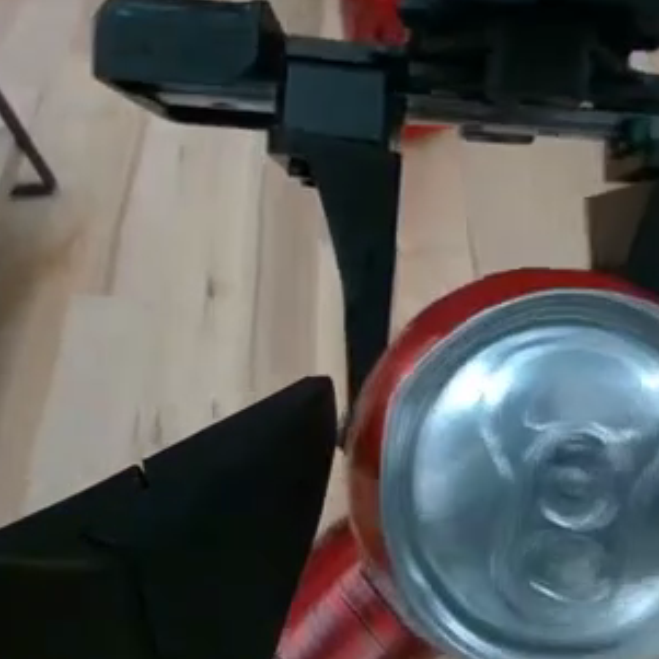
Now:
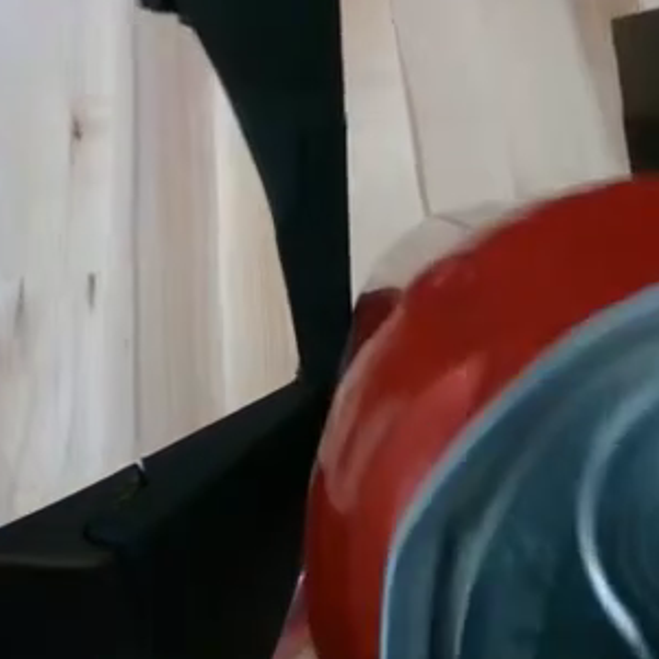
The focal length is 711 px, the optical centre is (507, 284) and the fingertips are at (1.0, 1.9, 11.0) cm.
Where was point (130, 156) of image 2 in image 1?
[251, 310]
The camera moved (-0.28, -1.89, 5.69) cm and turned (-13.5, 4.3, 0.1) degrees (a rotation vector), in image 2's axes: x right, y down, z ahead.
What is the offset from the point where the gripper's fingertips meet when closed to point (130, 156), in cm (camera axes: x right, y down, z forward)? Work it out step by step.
Match in image 1: (251, 310)
Lens distortion: small
Corrected for the turn = (251, 310) rotated by (13.5, -4.3, -0.1) degrees = (183, 139)
Disparity in x = 183 - 130 = 53 px
Pixels from centre = 183 - 507 = -324 px
Depth = (focal length × move right - pixels from centre × move ahead) / disparity = (711 × (-0.28) - (-324) × 5.69) / 53 = (-199.08 - (-1843.56)) / 53 = 1644.48 / 53 = 31.0 cm
Right of the camera ≈ -16.7 cm
Down from the camera ≈ -5.6 cm
From the fingertips = (right, down, depth) - fingertips = (-16.7, -5.6, 31.0) - (1.0, 1.9, 11.0) = (-17.7, -7.5, 20.0) cm
Would closing now pinch that exact spot? no
